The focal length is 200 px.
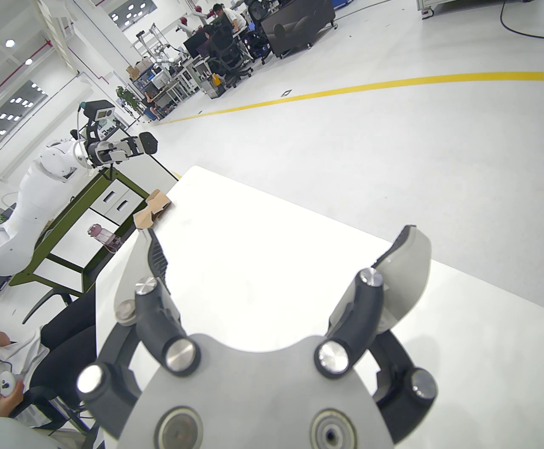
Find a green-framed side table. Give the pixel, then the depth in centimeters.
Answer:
[77,212], 88.2 centimeters

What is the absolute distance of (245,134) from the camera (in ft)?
7.536

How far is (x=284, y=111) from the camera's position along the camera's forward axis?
2136 mm

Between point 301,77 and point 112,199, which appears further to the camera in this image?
point 301,77

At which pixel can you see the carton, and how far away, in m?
(151, 209), 0.686 m

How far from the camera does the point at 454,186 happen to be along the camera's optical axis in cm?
85.8

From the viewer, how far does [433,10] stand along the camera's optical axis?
6.125ft

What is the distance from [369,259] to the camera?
0.908 ft

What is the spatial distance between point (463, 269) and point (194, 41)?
405.0cm

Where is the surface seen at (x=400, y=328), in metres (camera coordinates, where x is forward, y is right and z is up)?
(0.216, 0.148, -0.128)

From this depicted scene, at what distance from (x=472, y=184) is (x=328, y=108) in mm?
1300

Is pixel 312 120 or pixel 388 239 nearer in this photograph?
pixel 388 239

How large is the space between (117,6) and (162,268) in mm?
7503

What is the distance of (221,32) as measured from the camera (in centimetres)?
283.9

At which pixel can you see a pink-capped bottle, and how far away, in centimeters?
(101, 235), 101.6 centimeters

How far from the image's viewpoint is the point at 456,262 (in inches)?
27.75

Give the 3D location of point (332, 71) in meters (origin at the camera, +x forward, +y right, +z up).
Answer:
(2.142, 0.699, 1.567)

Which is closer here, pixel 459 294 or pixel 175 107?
pixel 459 294

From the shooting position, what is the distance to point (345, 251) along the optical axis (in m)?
0.303

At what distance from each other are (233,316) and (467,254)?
874mm
